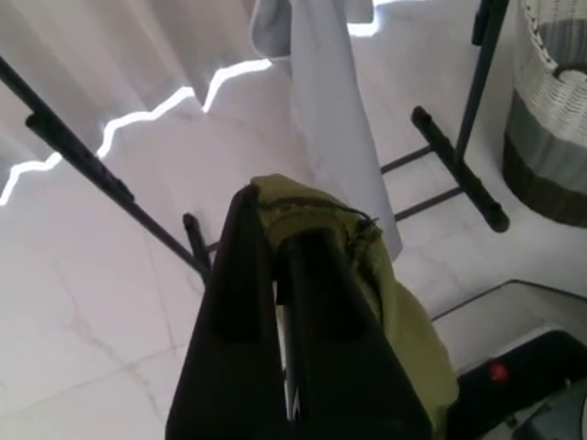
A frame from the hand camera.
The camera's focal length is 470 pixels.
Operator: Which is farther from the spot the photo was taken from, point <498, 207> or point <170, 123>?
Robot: Looks like point <170, 123>.
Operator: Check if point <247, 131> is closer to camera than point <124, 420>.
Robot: no
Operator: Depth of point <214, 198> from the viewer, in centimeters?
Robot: About 137 cm.
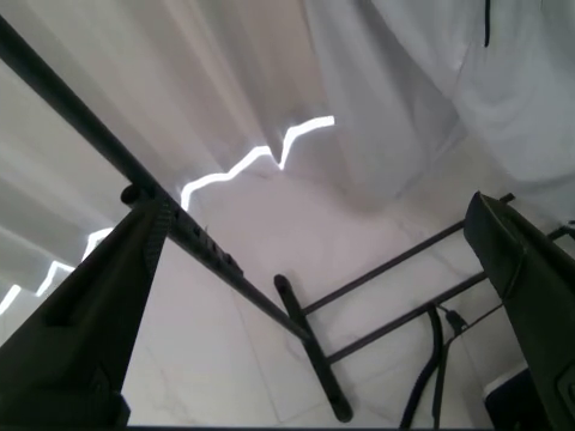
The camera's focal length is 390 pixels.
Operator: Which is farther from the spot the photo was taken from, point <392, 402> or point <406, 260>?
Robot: Looks like point <406, 260>.
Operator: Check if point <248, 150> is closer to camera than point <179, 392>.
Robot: no
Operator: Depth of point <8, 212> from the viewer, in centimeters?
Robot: About 110 cm.
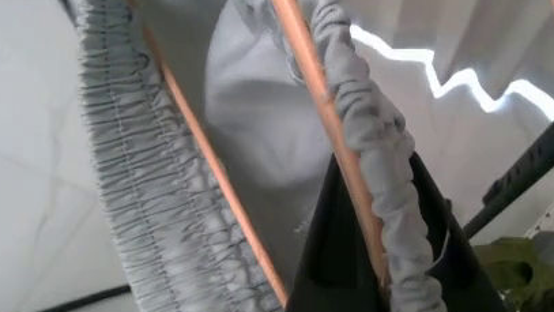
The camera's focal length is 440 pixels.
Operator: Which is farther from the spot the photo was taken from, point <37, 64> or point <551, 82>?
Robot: Looks like point <37, 64>.
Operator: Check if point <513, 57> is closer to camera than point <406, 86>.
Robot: yes
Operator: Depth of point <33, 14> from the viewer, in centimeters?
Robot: About 154 cm.
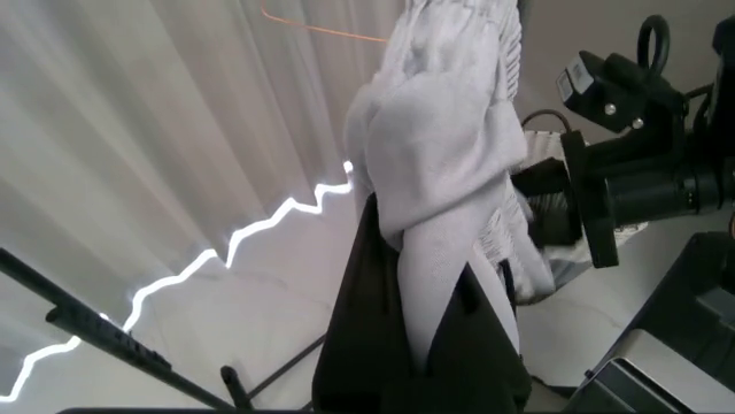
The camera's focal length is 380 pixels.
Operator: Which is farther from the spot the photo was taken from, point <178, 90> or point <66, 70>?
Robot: Looks like point <178, 90>.
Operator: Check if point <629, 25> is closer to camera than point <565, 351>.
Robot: no
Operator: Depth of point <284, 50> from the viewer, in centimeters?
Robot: About 117 cm.
